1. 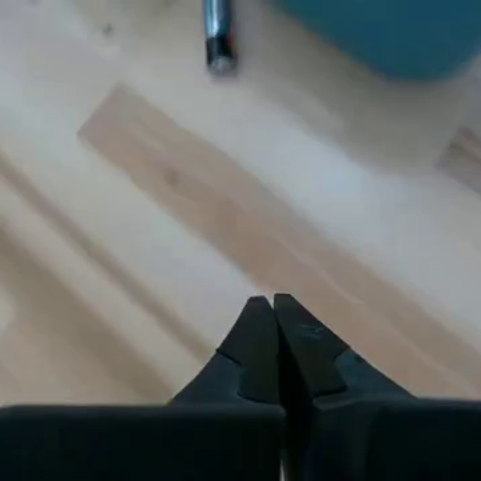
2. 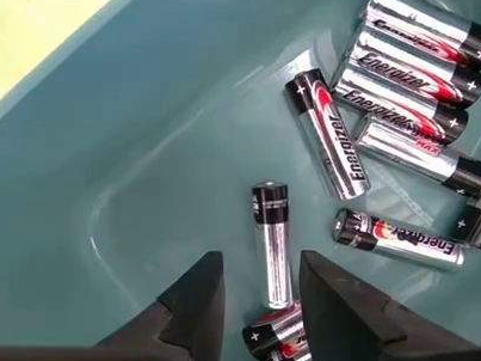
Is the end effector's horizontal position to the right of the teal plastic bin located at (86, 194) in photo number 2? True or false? True.
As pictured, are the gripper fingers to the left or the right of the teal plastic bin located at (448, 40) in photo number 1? left
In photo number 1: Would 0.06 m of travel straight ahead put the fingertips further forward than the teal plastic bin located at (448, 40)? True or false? False.
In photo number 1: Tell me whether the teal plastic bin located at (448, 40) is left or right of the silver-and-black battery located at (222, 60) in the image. right
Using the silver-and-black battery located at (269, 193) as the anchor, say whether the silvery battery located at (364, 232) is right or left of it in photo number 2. right
